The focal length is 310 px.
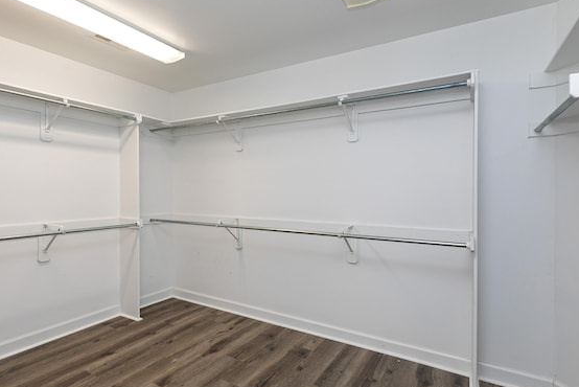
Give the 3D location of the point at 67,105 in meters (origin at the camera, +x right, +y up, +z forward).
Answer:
(-1.82, 0.72, 2.54)

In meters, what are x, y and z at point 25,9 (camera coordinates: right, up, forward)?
(-1.72, 1.20, 2.02)

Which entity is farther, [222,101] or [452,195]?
[222,101]

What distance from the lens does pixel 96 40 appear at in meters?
2.42

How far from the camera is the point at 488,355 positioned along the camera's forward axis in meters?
2.17

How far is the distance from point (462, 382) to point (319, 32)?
268cm

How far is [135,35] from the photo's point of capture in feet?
7.39

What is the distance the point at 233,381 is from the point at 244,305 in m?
1.12

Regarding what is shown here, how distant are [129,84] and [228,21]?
169 cm

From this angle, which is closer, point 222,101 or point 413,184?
point 413,184

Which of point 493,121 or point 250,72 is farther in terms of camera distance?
point 250,72

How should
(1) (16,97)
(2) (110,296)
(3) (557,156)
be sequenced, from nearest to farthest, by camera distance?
(3) (557,156) < (1) (16,97) < (2) (110,296)

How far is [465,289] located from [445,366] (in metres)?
0.59

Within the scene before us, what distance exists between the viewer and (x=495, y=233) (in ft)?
7.10

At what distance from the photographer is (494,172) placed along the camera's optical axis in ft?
7.11

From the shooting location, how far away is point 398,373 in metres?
2.23

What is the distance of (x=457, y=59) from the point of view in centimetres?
230

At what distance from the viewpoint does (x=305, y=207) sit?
2896mm

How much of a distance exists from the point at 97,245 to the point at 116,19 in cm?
211

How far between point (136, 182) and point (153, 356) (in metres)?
1.64

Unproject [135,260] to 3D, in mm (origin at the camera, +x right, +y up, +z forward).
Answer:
(-1567, -686, 3128)

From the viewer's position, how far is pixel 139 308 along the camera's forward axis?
3148 mm

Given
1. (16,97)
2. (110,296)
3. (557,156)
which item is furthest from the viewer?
(110,296)
